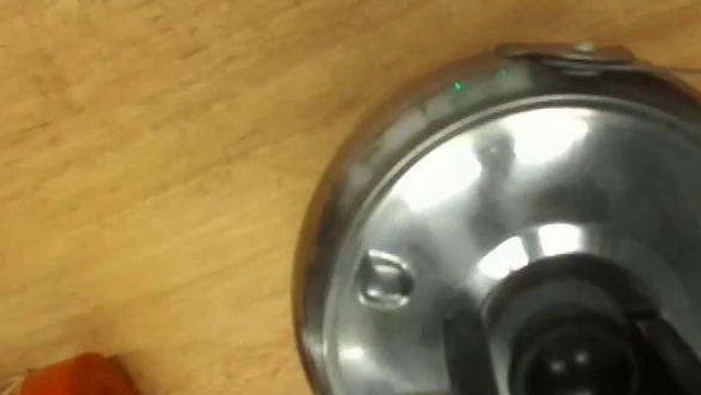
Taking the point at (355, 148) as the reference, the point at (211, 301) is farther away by 7.7cm.
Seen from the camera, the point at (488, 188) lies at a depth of 16.5cm.
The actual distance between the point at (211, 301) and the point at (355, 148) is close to 9.6cm.
